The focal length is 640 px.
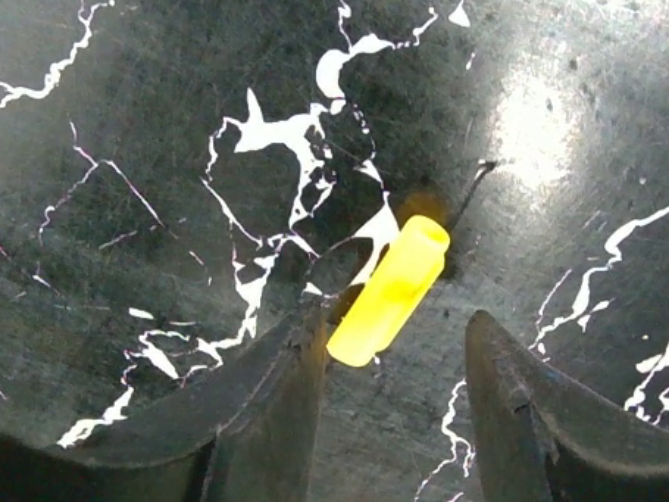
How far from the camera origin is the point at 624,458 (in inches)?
2.49

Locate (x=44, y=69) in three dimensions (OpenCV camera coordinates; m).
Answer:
(-0.059, -0.037, 0.137)

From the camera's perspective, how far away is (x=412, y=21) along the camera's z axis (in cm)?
12.5

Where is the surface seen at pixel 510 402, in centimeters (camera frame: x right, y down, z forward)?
(2.5, 2.1, 8.8)

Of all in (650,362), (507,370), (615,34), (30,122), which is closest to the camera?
(507,370)

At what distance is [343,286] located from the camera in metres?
0.162

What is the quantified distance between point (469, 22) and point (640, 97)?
4.1 cm

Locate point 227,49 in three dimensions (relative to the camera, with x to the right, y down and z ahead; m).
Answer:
(-0.021, -0.041, 0.131)

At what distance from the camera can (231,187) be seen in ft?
0.489

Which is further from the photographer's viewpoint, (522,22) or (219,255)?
(219,255)

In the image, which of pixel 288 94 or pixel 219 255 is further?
pixel 219 255

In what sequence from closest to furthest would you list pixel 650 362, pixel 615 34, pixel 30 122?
pixel 615 34
pixel 30 122
pixel 650 362

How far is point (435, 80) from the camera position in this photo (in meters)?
0.131

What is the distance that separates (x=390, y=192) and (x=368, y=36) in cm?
3.6

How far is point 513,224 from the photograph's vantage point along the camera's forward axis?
0.488 feet

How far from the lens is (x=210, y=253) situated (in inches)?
6.28

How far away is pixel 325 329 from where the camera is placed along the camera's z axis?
16.2 centimetres

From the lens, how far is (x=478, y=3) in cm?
12.2

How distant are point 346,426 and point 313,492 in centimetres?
3.3

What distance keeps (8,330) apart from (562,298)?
0.146 m

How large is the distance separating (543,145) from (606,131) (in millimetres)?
14

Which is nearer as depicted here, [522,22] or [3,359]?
[522,22]

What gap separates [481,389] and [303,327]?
3.8 cm
